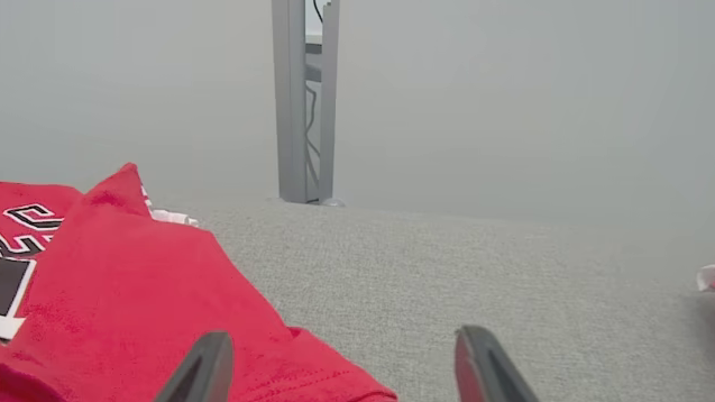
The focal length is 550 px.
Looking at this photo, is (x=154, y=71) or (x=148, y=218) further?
(x=154, y=71)

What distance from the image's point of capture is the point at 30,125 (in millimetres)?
708

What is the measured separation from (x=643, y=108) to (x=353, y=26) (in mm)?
335

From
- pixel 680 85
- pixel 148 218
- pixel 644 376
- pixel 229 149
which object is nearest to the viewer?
pixel 644 376

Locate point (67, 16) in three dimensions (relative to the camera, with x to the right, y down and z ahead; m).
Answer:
(-0.338, -0.215, 0.649)

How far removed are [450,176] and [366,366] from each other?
19.00 inches

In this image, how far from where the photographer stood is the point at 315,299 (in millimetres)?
288

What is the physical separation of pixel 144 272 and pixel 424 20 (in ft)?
1.54

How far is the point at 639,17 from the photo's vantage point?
0.60 meters

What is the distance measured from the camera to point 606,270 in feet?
1.13

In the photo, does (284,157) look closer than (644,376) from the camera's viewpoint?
No

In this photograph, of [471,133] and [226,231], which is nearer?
[226,231]

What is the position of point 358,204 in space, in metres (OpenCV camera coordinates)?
(0.000, 0.008, 0.730)

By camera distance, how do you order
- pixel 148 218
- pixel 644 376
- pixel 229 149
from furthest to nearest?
pixel 229 149
pixel 148 218
pixel 644 376

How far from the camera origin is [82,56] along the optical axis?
0.67m

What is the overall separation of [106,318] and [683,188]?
65.8 centimetres

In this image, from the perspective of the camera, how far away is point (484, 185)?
2.290 ft

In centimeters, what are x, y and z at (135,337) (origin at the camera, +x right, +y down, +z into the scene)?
(-9.2, 5.7, 22.2)

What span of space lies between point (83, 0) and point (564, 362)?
0.64m

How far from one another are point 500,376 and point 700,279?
278mm

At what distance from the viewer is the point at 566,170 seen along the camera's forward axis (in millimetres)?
676

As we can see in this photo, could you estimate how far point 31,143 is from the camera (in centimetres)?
71.9

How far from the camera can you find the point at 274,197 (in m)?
0.72
